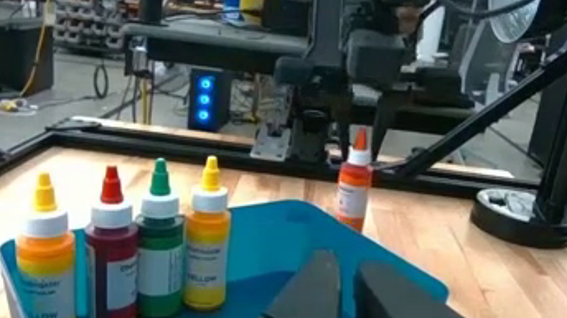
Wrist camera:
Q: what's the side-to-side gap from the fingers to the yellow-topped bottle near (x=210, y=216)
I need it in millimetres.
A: That's 84mm to the left.
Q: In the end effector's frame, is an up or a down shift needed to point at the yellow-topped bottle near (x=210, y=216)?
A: You'd move down.
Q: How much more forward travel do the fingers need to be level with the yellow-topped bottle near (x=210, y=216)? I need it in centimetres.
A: About 28.3cm, forward only.
